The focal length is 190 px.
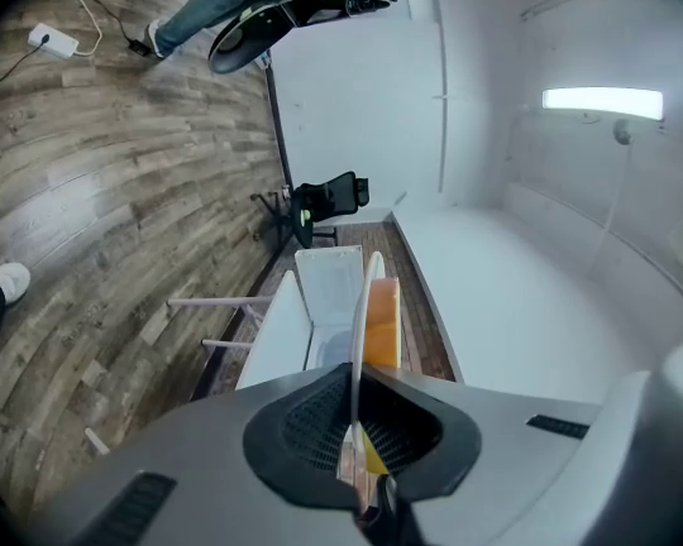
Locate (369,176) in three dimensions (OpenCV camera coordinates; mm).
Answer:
(374, -1309, 2387)

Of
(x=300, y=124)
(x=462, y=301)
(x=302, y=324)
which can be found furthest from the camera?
(x=300, y=124)

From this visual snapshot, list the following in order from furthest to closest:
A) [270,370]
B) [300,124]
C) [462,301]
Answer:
[300,124], [462,301], [270,370]

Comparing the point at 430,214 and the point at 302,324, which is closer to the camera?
the point at 302,324

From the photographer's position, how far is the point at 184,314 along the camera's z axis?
91.2 centimetres

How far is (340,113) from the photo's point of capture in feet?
6.372

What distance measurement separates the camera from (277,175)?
86.74 inches

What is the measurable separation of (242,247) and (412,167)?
7.446 ft

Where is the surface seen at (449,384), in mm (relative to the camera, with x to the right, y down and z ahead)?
(47, 50, 70)

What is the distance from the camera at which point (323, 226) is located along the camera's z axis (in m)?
2.655

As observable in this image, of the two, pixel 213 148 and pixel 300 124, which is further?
pixel 300 124

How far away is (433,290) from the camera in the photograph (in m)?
1.170

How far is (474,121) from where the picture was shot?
174.1 centimetres

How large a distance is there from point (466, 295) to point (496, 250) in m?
0.777

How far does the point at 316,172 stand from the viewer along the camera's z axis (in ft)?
7.927

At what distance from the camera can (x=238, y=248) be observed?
1.466 meters

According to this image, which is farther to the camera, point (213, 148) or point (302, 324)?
point (213, 148)

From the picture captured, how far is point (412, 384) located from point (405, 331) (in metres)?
1.140

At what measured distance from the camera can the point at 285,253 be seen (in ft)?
6.945

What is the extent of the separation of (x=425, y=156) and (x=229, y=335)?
288.3 cm

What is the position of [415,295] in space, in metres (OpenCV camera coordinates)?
(0.549, 0.167, 1.355)

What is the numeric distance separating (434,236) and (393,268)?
57.7cm

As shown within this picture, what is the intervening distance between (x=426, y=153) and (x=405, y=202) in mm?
738
